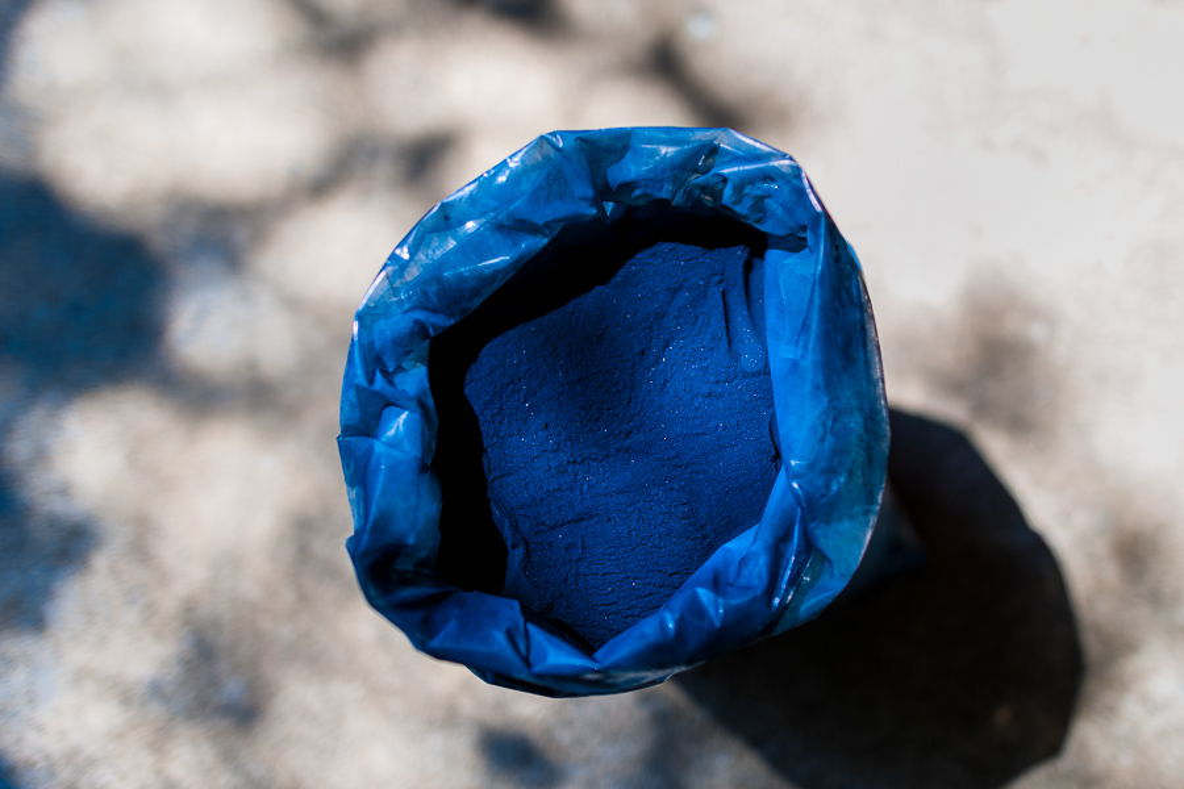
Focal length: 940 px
**Question:** How far away does the wrinkled blue plastic at pixel (800, 384) sit from the point where this was shot, in mm?
**Answer:** 200

**Question:** What's the z-distance of the point at (671, 388) from the camera, in mm?
**Answer:** 226

**Question:** Report the depth value at the point at (622, 299). Use mm.
**Answer:** 230

**Question:** What's the depth to the point at (484, 577), in mm?
**Answer:** 228

**Question:** the depth at the point at (762, 183), in mm?
**Answer:** 207

**Question:** If I drew a straight line from the point at (671, 388) to the wrinkled blue plastic at pixel (800, 384), how long would it be, in mm?
**Answer:** 36

**Question:** Give an estimate of the distance between the point at (622, 299) and the point at (762, 183). Use mm.
**Answer:** 44

